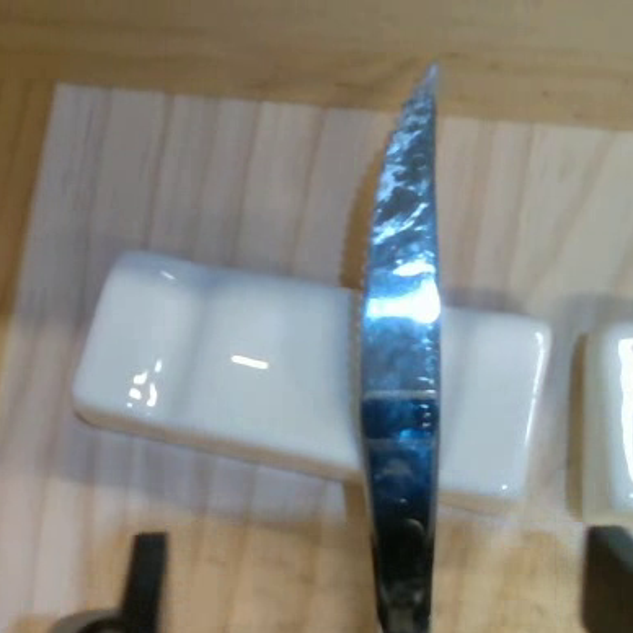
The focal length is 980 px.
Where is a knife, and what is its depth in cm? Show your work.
Location: (403, 301)
Opposite edges: (361, 390), (437, 392)
Span in pixels = sqrt((437 - 361)**2 + (392 - 390)**2) = 76 px
Physical span ~ 1.6 cm
Distance = focal length * physical span / span in pixels = 980 * 1.6 / 76 = 20.6 cm
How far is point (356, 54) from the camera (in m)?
0.22
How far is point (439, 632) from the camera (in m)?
0.23
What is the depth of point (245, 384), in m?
0.23
